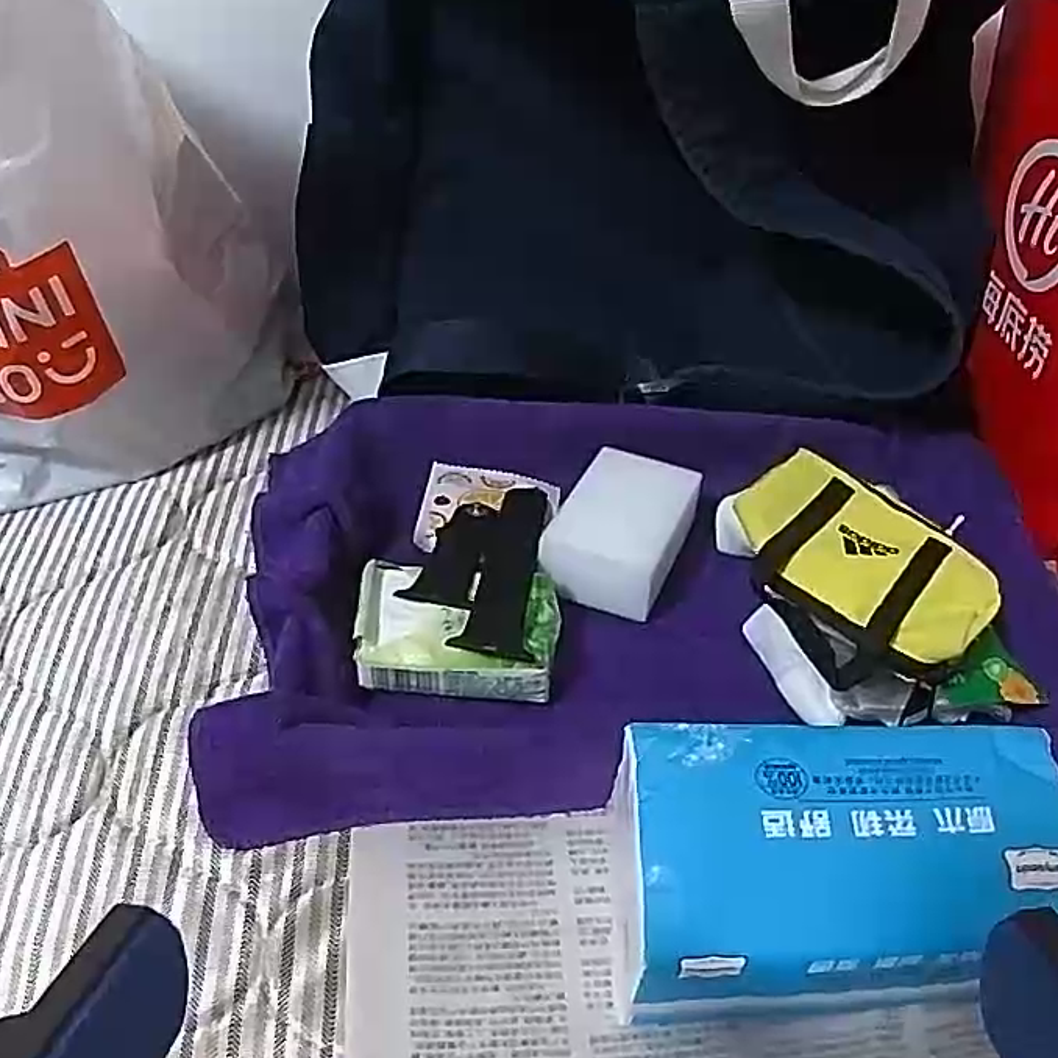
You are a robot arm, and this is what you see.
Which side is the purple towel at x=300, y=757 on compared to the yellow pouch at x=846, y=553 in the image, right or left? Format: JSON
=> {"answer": "left"}
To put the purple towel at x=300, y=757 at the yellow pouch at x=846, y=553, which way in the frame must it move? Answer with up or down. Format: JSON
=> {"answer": "up"}
